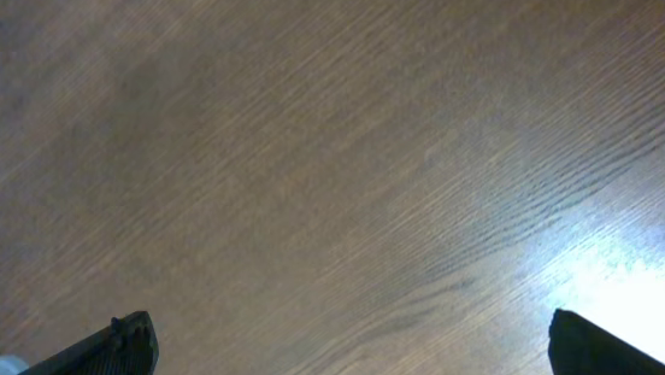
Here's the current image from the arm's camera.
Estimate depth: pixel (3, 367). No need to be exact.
around 31 centimeters

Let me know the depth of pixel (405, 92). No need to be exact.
around 28 centimeters

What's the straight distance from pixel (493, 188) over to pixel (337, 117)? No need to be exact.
around 12 centimeters

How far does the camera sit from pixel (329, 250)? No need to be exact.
around 29 centimeters

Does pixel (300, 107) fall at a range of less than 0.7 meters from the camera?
yes

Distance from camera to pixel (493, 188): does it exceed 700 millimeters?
no

